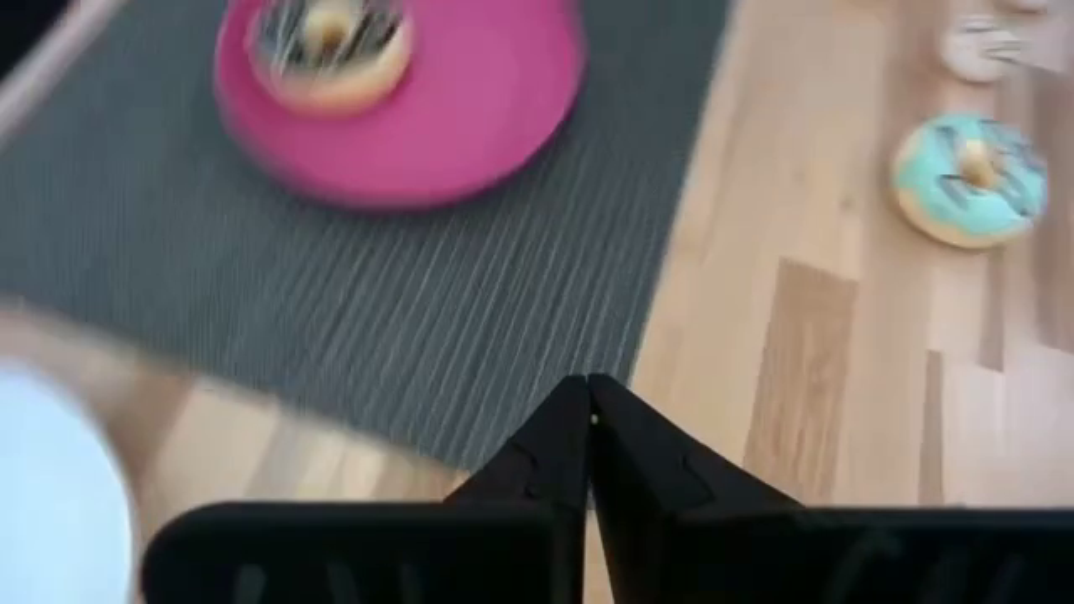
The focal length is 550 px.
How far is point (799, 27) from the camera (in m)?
0.370
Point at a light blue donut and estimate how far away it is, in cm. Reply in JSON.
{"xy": [990, 212], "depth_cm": 29.8}
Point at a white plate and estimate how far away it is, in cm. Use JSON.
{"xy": [64, 502], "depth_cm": 21.9}
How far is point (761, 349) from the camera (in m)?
0.287
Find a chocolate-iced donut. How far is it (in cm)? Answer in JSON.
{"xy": [329, 44], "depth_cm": 28.7}
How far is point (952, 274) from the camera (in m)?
0.314
